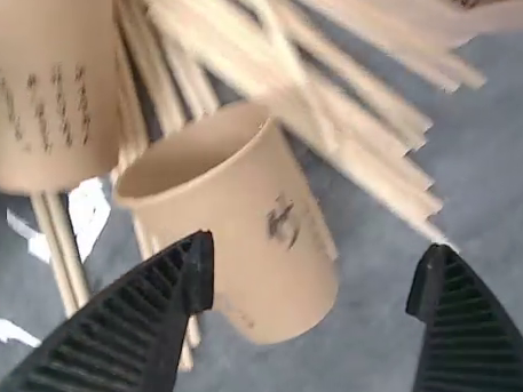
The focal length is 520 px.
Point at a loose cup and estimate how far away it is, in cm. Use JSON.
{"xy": [231, 222], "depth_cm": 18.3}
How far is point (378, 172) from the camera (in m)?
0.259
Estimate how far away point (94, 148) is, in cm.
22.5
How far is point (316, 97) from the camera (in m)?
0.254
